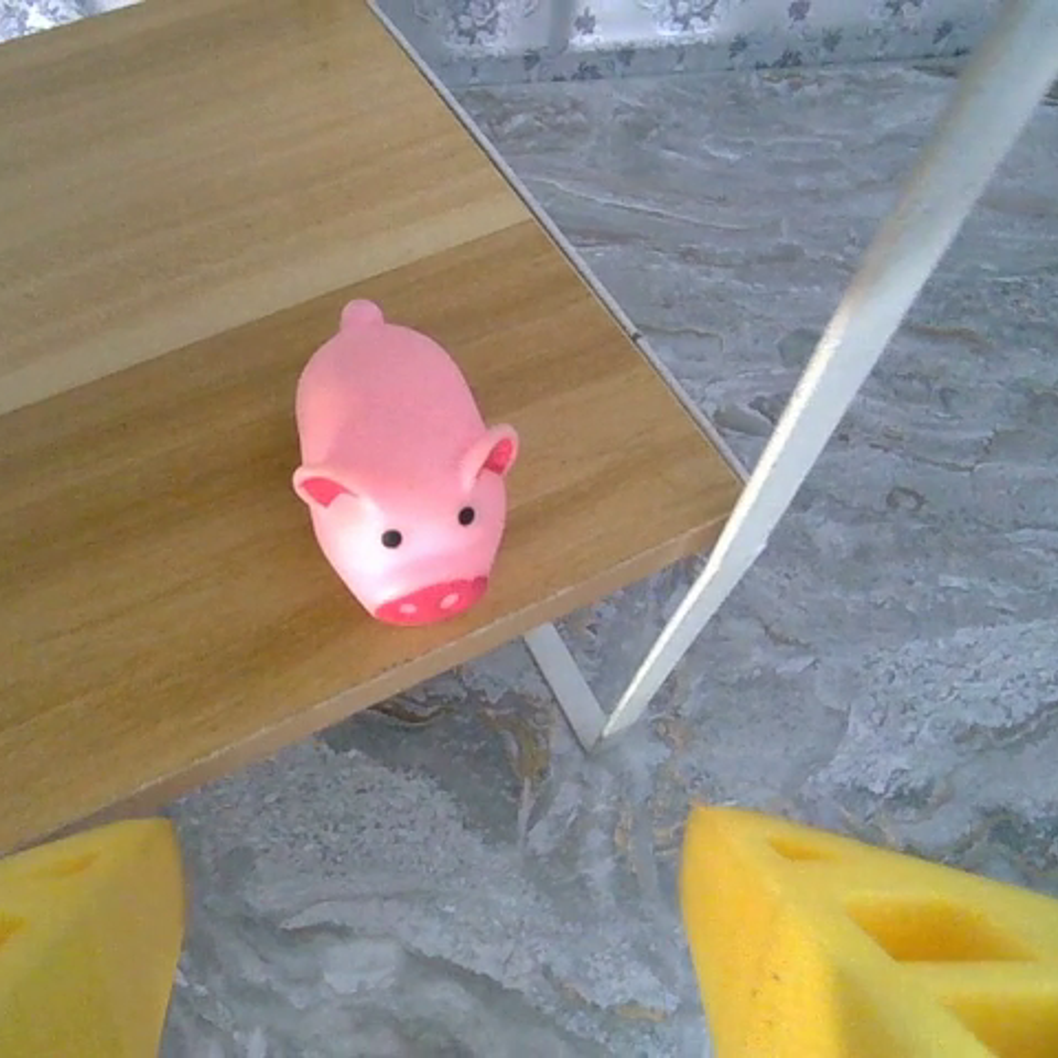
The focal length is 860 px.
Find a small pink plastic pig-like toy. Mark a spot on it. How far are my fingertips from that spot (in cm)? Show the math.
Where the fingertips would meet: pixel (431, 855), depth ~ 9.3 cm
Small pink plastic pig-like toy: pixel (402, 474), depth ~ 12.7 cm
Ahead = object depth - fingertip depth = 12.7 - 9.3 = 3.4 cm
Right of the fingertips ~ -0.4 cm
Down from the fingertips ~ -4.3 cm
Total distance = sqrt(ahead**2 + right**2 + down**2) = sqrt(3.4**2 + (-0.4)**2 + (-4.3)**2) = 5.5 cm
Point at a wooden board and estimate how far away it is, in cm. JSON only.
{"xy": [29, 596], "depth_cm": 14.3}
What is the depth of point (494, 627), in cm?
13.9
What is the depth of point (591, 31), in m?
0.46
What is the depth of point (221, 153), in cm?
19.5
